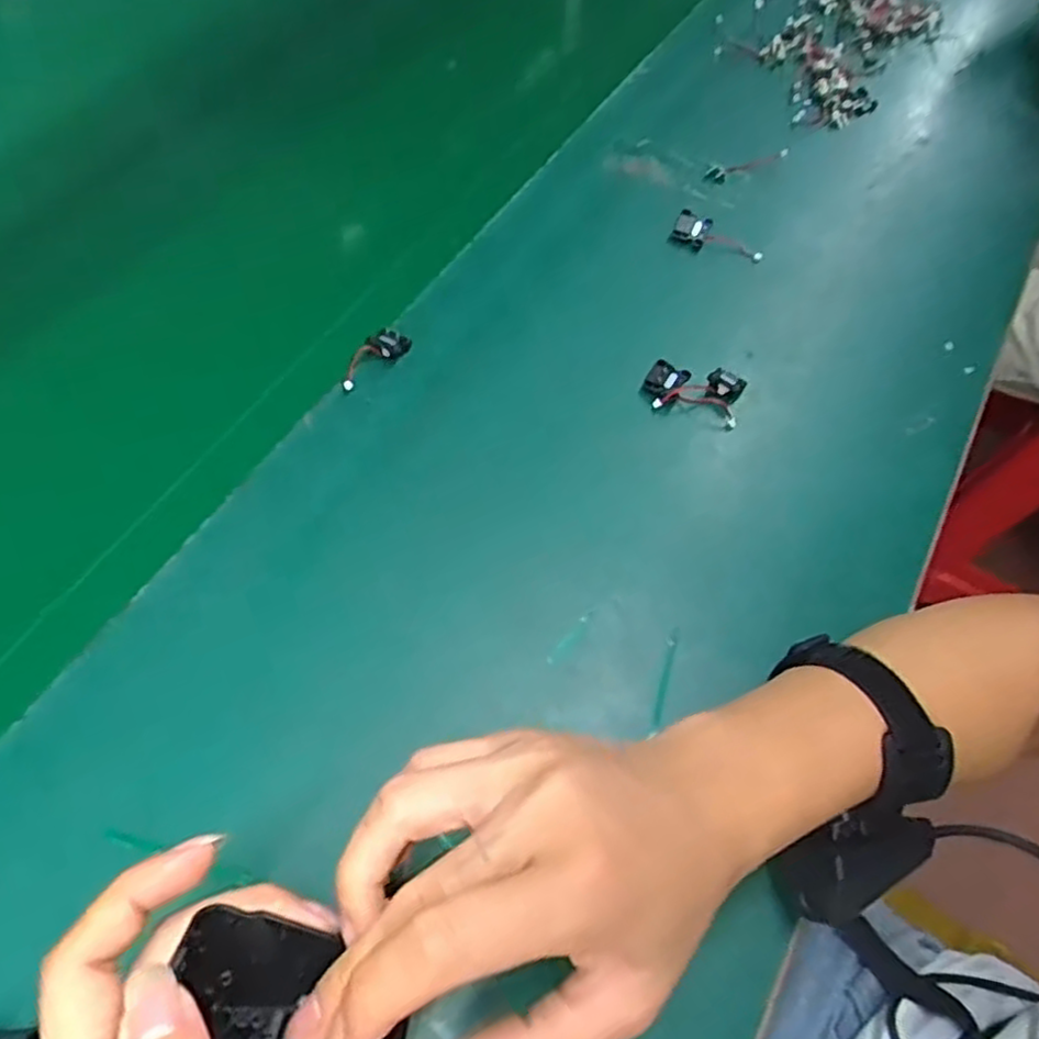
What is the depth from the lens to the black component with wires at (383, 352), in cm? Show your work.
Opposite edges: (341, 384), (410, 338)
Actual span across the view ≈ 5.2 cm
Span in pixels = √((410 − 341)² + (384 − 338)²) = 83 px
Focal length ≈ 780 px
Depth = focal length × actual span ÷ span in pixels = 780 × 5.2 ÷ 83 = 48.9 cm
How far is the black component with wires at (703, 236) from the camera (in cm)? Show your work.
Opposite edges: (674, 223), (759, 262)
Actual span across the view ≈ 6.9 cm
Span in pixels = √((759 − 674)² + (262 − 223)²) = 94 px
Depth = focal length × actual span ÷ span in pixels = 780 × 6.9 ÷ 94 = 57.3 cm
